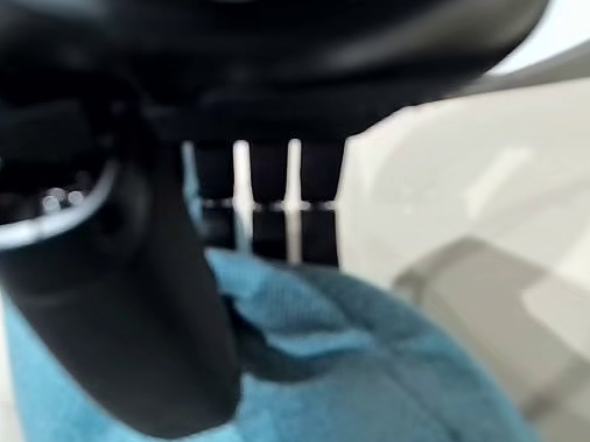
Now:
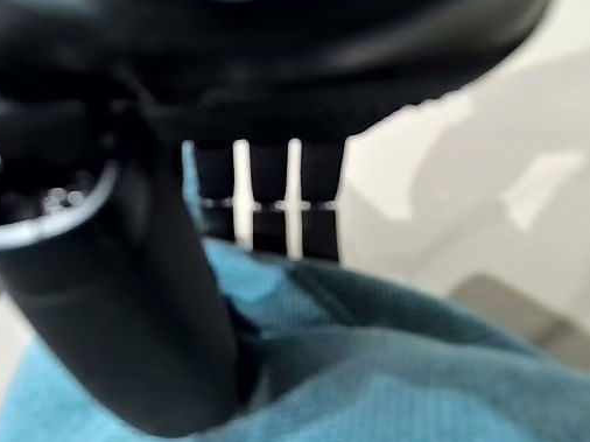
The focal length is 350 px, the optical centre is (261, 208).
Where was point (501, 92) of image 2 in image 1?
[395, 258]
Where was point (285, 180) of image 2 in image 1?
on the gripper
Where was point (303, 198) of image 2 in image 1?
on the gripper
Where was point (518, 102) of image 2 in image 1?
[408, 270]
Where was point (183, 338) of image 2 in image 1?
on the gripper
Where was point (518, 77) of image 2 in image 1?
[405, 247]
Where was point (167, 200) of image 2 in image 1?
on the gripper
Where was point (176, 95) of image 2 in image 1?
on the gripper
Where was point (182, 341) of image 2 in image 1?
on the gripper
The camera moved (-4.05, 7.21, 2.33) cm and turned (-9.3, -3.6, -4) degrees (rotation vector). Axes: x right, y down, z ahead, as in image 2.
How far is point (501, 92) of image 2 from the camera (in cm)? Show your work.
Match in image 1: (395, 258)
Lens distortion: small
With the camera's turn undone = (395, 258) rotated by (9.3, 3.6, 4) degrees = (417, 212)
Parallax in y = 212 - 92 = 120 px
Pixels from centre = 212 - 208 = 4 px
Depth = (focal length * move down - pixels from centre * move ahead) / parallax = (350 * 7.21 - 4 * 2.33) / 120 = (2523.5 - 9.32) / 120 = 2514.18 / 120 = 21.0 cm
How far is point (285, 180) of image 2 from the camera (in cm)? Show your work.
Match in image 1: it moves with the camera, so can't triangulate
Depth: about 14.3 cm
